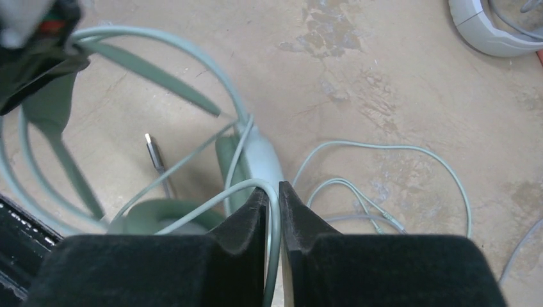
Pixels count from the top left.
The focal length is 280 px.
I need to move sideways to line up with the metal plug at x=153, y=150, and the move is 0.16 metres left.
The depth of the metal plug at x=153, y=150 is 0.36 metres.
